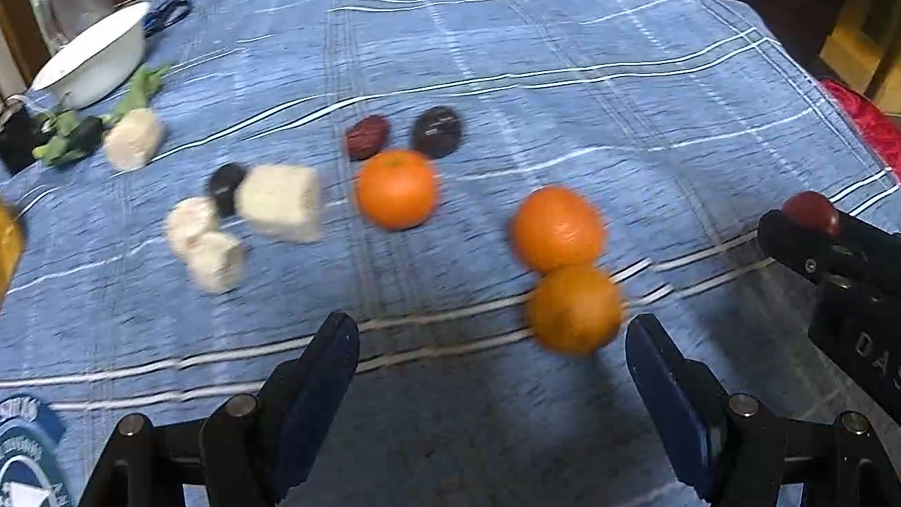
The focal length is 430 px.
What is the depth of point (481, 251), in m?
0.175
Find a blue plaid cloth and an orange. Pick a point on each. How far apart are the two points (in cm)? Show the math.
Blue plaid cloth: at (491, 484), depth ≈ 11.4 cm
Orange: at (395, 184), depth ≈ 16.8 cm
Difference in the image plane ≈ 10.4 cm
Depth difference = 16.8 - 11.4 = 5.4 cm
Straight-line distance = √(difference in the image plane² + depth difference²) = √(10.4² + 5.4²) = 11.7 cm
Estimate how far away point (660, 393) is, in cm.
8.6
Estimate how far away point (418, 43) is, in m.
0.293
